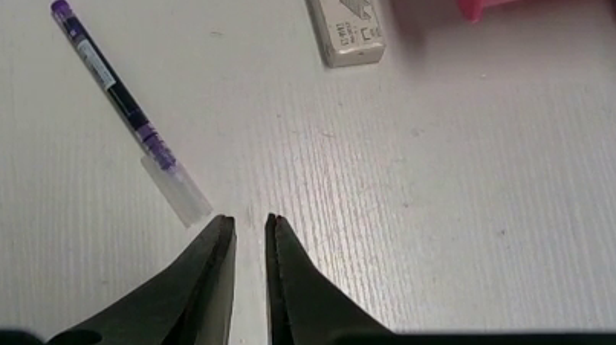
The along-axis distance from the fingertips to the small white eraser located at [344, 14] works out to 19 cm.
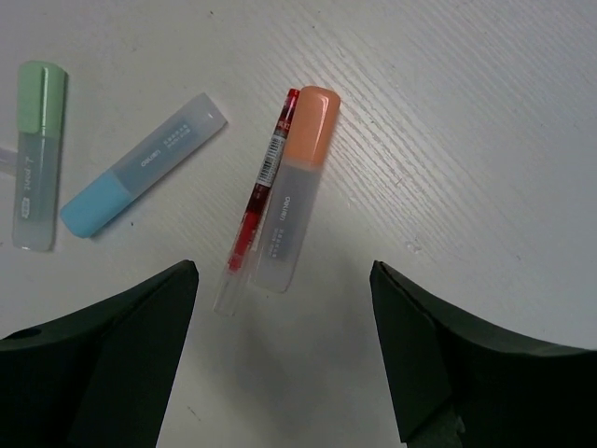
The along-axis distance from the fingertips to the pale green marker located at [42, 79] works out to 13 cm.
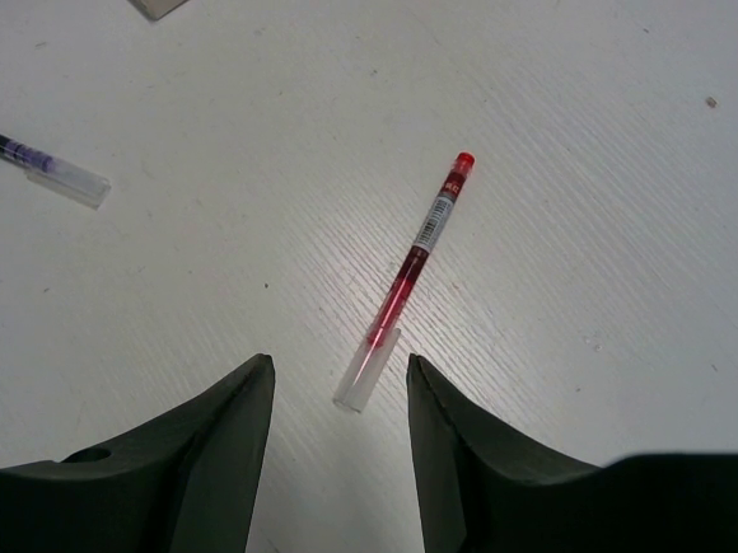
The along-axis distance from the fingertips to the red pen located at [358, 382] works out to 4 cm.
